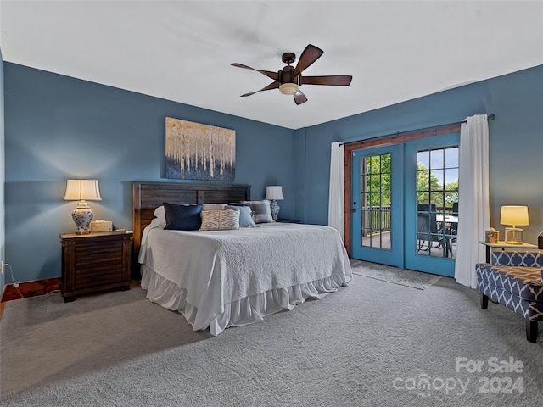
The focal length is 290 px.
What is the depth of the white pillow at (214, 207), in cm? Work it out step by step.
Edges: (202, 207), (226, 206)
True size ≈ 34.0 cm
Apparent size = √((226 − 202)² + (207 − 206)²) = 24 px
Depth = focal length × true size / apparent size = 290 × 34.0 / 24 = 410.8 cm
